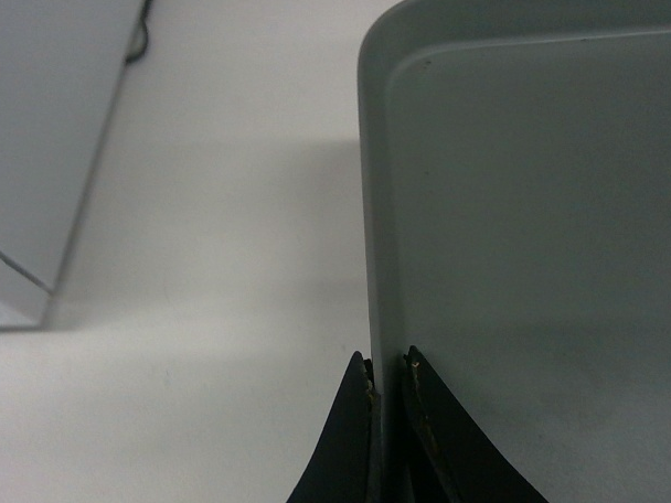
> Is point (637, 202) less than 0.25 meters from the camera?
Yes
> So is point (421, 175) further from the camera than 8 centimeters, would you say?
Yes
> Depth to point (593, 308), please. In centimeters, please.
Close to 10.5 centimeters.
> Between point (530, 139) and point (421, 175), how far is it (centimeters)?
approx 3.5 centimeters
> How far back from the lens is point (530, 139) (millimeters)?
Point (530, 139) sits about 134 millimeters away.
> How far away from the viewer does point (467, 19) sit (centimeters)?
I'd say 14.6 centimeters.
